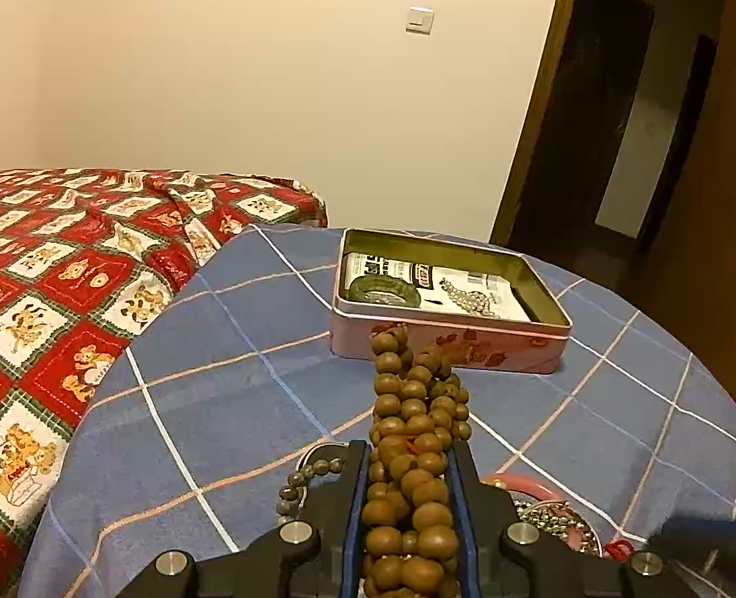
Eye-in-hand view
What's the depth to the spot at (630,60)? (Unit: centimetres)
approx. 226.5 cm
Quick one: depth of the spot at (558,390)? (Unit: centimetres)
approx. 31.3 cm
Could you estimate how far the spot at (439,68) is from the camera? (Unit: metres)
approx. 1.290 m
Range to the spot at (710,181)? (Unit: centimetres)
approx. 118.5 cm
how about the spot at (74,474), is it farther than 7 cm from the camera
yes
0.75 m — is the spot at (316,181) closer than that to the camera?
no
